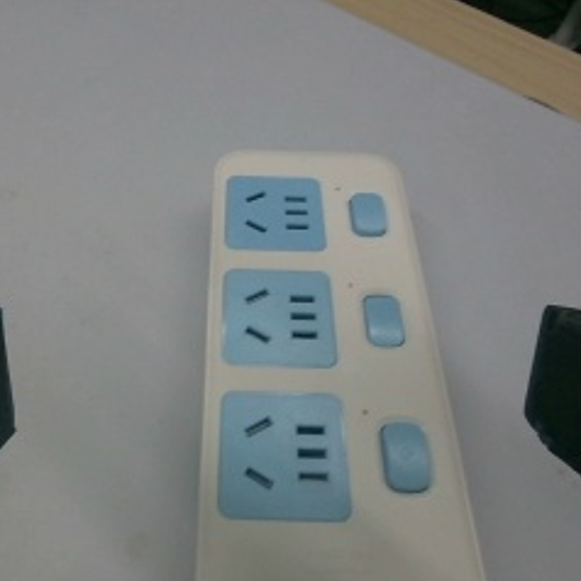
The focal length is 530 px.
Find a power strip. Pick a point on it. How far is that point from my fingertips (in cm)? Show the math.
Where the fingertips would meet: at (260, 320), depth ≈ 11.2 cm
Power strip: at (318, 364), depth ≈ 15.7 cm
Forward = object depth - fingertip depth = 15.7 - 11.2 = 4.5 cm
Right of the fingertips ≈ 2.1 cm
Down from the fingertips ≈ 1.6 cm
Distance = sqrt(forward^2 + right^2 + down^2) = sqrt(4.5^2 + 2.1^2 + 1.6^2) = 5.2 cm
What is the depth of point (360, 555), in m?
0.129
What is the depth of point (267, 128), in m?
0.257
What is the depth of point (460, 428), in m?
0.177
